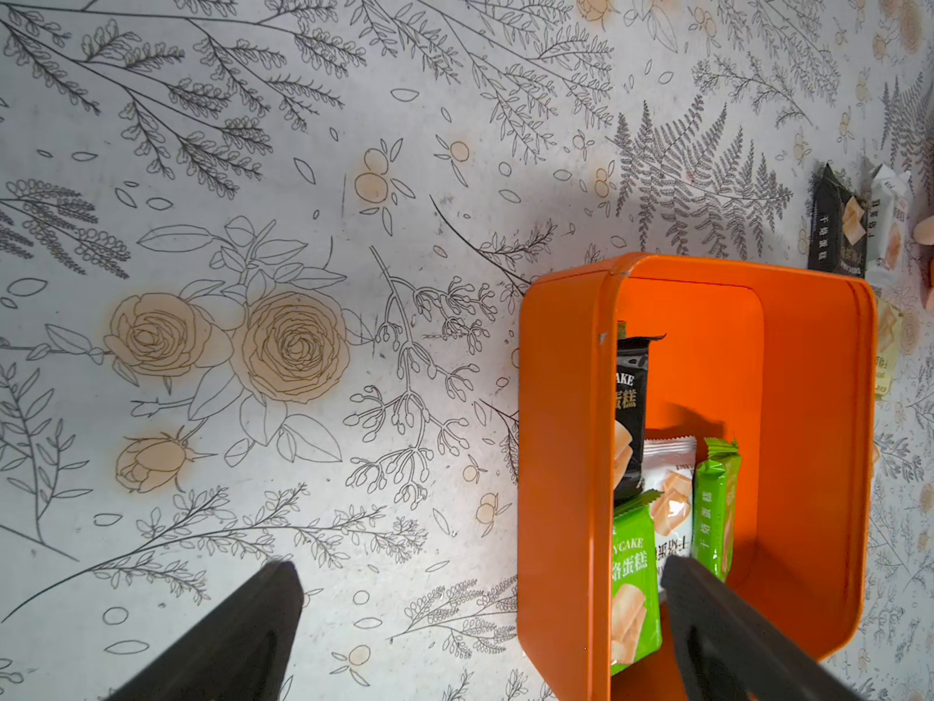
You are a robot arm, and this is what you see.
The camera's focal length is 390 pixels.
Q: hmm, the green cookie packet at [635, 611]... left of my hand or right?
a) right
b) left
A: a
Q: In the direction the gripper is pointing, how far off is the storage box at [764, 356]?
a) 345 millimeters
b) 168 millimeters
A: b
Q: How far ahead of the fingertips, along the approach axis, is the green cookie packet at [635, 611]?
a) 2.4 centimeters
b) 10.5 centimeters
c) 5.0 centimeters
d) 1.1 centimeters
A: c
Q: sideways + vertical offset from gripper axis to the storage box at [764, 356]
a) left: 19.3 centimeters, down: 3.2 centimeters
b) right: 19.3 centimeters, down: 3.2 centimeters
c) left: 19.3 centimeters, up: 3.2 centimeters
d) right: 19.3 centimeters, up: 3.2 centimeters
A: b
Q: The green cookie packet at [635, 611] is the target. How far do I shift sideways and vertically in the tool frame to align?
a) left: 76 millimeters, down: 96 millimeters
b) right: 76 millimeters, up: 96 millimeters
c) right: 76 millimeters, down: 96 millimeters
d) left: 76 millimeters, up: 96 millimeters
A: c
